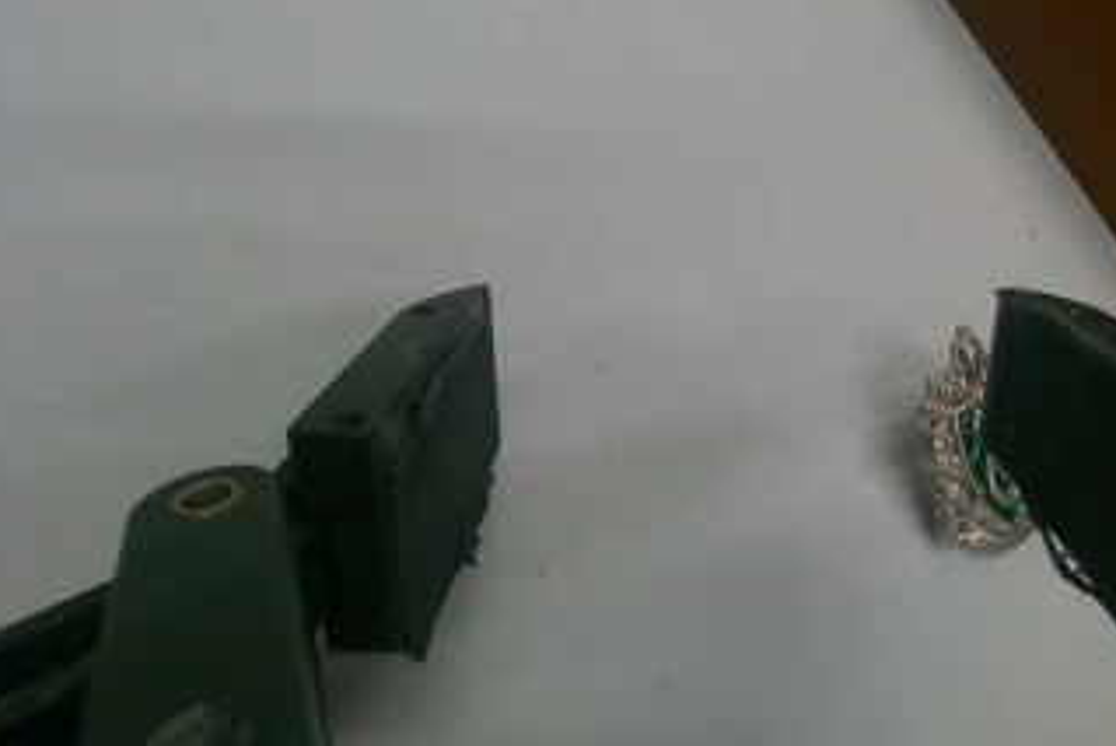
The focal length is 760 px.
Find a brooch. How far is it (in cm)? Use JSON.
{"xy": [963, 460], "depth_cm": 13.2}
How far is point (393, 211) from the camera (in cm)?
12.2
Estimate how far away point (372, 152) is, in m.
0.13
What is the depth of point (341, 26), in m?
0.14
